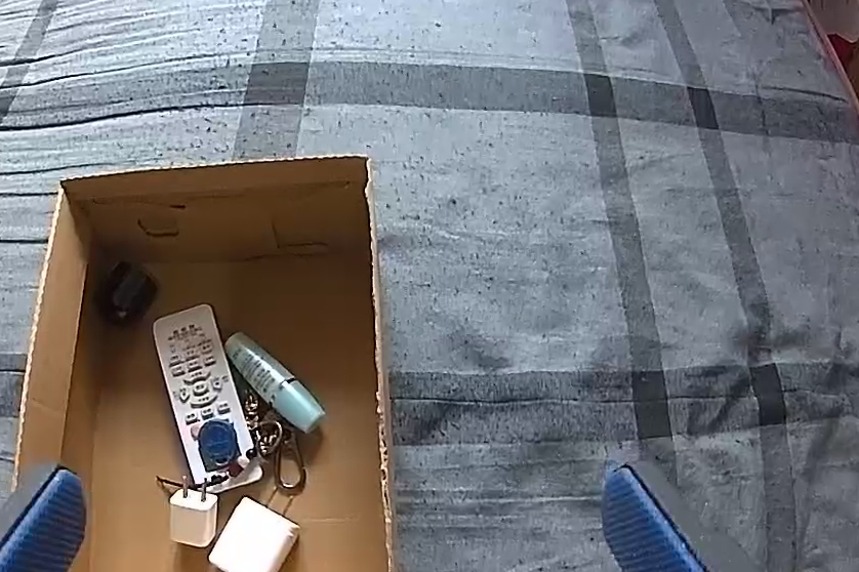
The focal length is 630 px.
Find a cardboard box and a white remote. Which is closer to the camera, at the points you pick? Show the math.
Cardboard box: at (266, 242), depth ≈ 47.6 cm
White remote: at (197, 376), depth ≈ 42.9 cm
Compare the depths: 42.9 < 47.6
Closer to the camera: white remote
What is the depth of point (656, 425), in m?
0.419
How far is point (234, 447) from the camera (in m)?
0.408
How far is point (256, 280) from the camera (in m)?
0.482
